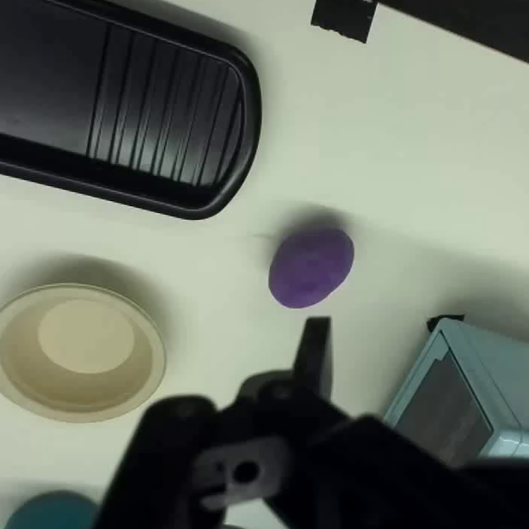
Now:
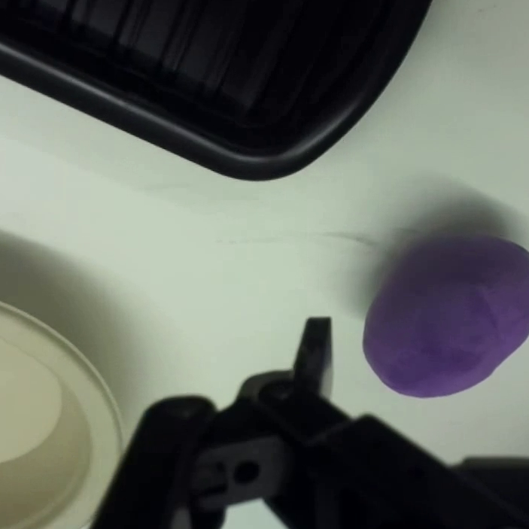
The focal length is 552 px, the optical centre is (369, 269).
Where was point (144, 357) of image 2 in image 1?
[168, 309]
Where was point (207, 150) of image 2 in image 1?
[176, 210]
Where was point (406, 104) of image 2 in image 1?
[269, 169]
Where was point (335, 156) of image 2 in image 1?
[241, 199]
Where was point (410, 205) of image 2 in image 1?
[285, 216]
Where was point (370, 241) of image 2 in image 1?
[268, 237]
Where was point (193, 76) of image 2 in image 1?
[165, 177]
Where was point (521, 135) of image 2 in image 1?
[332, 173]
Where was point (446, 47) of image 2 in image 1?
[281, 140]
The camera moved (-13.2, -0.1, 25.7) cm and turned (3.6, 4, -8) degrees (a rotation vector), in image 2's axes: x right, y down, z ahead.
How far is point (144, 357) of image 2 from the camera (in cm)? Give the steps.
In image 1: (168, 309)
Lens distortion: small
Without the rotation = (168, 309) rotated by (-3.6, -4, 8) degrees = (116, 313)
Shift in y = 313 − 357 = -44 px
Pixels from centre = 313 − 269 = 44 px
Depth = (focal length × move down − pixels from centre × move ahead) / shift = (552 × (-0.1) − 44 × 25.7) / (-44) = (-55.2 − 1130.8) / (-44) = -1186 / (-44) = 27.0 cm
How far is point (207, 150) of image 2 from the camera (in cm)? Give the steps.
In image 1: (176, 210)
Lens distortion: small
Without the rotation = (176, 210) rotated by (-3.6, -4, 8) degrees = (141, 214)
Shift in x = 141 − 207 = -66 px
Pixels from centre = 141 − 369 = -228 px
Depth = (focal length × move right − pixels from centre × move ahead) / shift = (552 × (-13.2) − (-228) × 25.7) / (-66) = (-7286.4 − (-5859.6)) / (-66) = -1426.8 / (-66) = 21.6 cm
